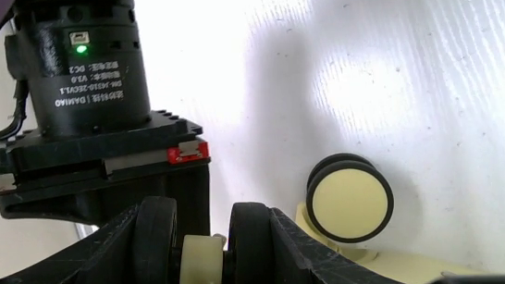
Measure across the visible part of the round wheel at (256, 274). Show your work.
Real span: about 1.3 cm
Opposite edges: (234, 274), (273, 274)
Span in the image = 273 - 234 = 39 px
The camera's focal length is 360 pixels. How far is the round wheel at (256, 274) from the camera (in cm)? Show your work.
Distance from the camera = focal length * real span / span in the image = 360 * 1.3 / 39 = 12.0 cm
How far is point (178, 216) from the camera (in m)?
0.20
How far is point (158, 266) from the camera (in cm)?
11.7
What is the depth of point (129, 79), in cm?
17.0
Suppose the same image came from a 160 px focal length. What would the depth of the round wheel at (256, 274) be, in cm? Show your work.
Distance from the camera = focal length * real span / span in the image = 160 * 1.3 / 39 = 5.3 cm
